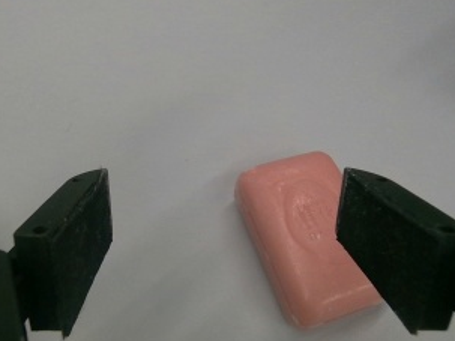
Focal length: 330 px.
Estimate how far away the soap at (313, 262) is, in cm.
14.7
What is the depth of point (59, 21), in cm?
27.7
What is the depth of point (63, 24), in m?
0.274
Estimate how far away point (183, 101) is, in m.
0.227
